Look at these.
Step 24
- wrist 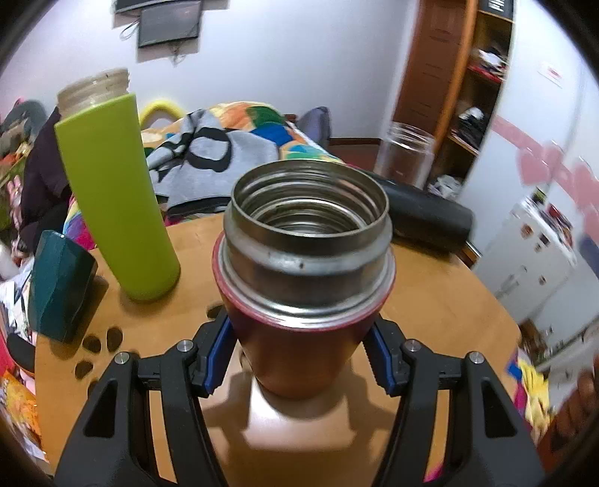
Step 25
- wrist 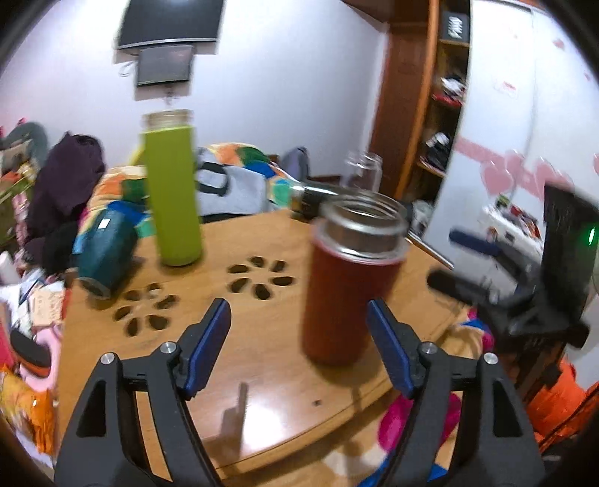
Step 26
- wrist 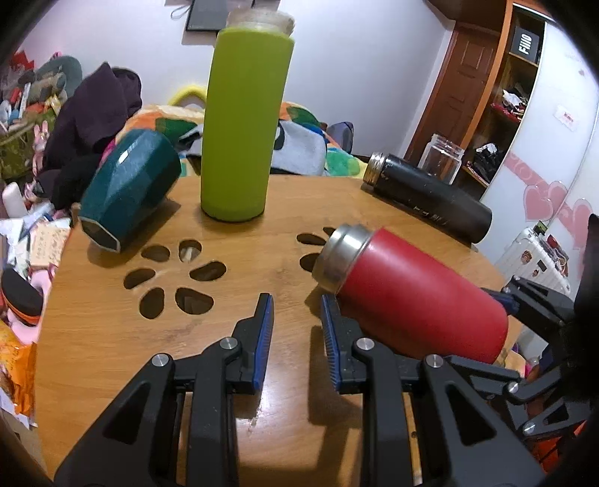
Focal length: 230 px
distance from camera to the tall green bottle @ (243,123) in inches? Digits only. 5.9
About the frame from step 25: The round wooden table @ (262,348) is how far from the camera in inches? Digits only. 7.0
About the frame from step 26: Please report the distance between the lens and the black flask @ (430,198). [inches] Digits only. 11.1
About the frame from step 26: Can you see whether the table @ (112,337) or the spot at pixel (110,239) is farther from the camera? spot at pixel (110,239)
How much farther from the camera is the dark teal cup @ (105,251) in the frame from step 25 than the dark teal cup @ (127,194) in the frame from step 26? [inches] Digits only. 2.0
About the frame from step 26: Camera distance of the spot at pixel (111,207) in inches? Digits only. 4.6
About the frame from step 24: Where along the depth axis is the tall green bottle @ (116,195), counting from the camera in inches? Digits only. 4.3
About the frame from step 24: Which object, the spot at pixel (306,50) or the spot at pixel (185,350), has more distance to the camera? spot at pixel (306,50)
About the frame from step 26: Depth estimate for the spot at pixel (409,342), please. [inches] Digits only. 4.1
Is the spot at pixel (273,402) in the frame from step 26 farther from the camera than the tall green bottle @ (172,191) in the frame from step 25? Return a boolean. False
